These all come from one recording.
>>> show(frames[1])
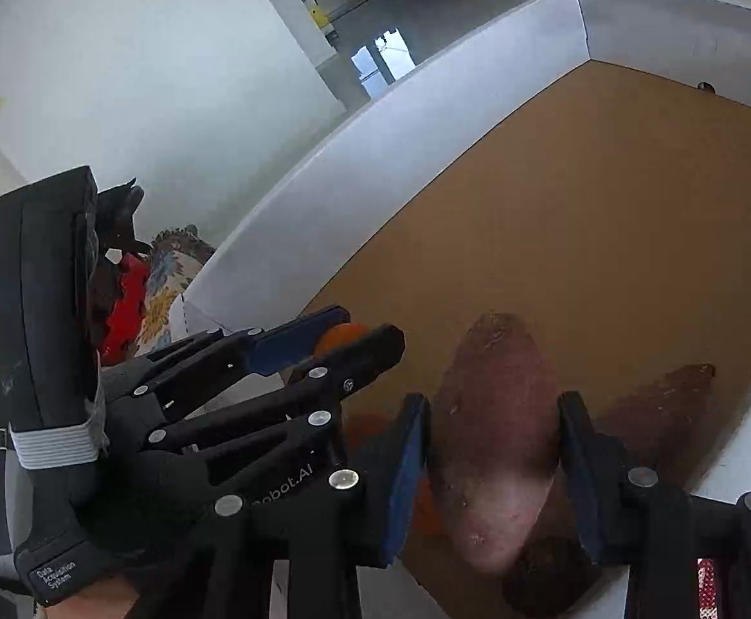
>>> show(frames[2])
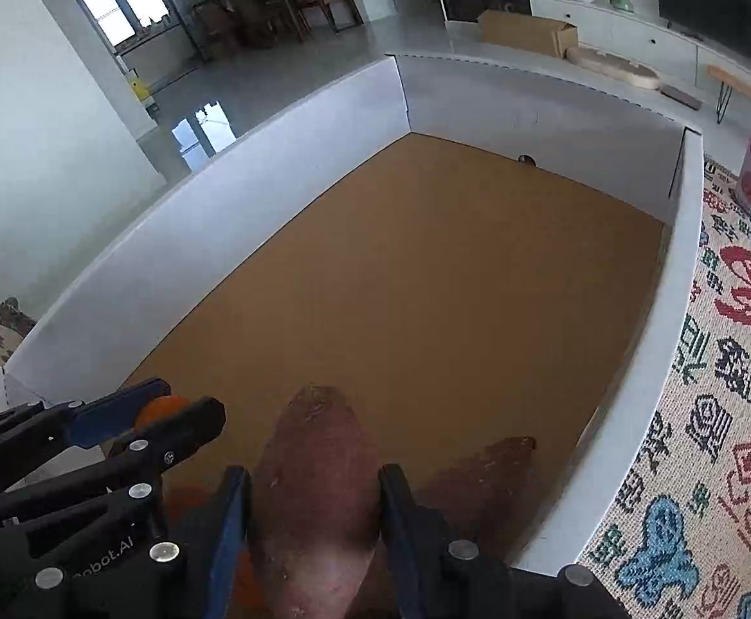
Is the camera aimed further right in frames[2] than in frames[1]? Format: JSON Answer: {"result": "yes"}
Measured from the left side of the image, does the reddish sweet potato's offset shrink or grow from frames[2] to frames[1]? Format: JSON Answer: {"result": "grow"}
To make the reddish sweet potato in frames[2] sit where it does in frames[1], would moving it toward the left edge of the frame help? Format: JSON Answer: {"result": "no"}
